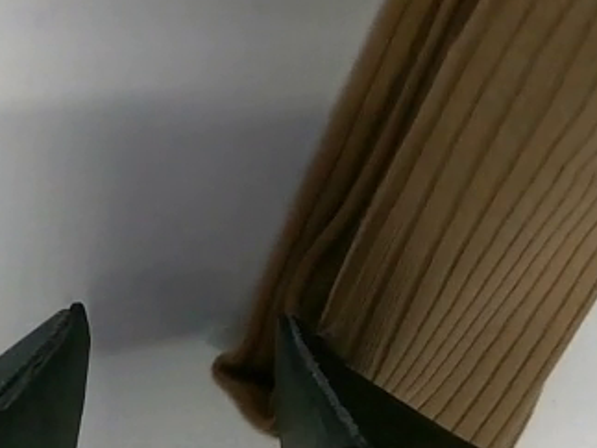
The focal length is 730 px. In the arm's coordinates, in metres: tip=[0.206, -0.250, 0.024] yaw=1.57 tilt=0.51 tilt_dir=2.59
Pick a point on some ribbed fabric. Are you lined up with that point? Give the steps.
Ribbed fabric: pixel (553, 47)
Where the gripper would land: (161, 287)
Offset right in the image ≈ 0.080 m
Offset up in the image ≈ 0.052 m
Image right, in the arm's axes = (cos(yaw), sin(yaw)) = (cos(1.57), sin(1.57)) = (0.001, 1.000)
Image up, in the arm's axes = (-sin(yaw), cos(yaw)) = (-1.000, 0.001)
Move = offset right · image right + offset up · image up = 0.080 · (0.001, 1.000) + 0.052 · (-1.000, 0.001) = (-0.052, 0.080) m
New position = tip + move = (0.206, -0.250) + (-0.052, 0.080) = (0.154, -0.170) m
Distance to move = √((-0.052)² + 0.080²) = 0.095 m
Lined up (within 0.02 m)? 0.095 ≥ 0.02, so no
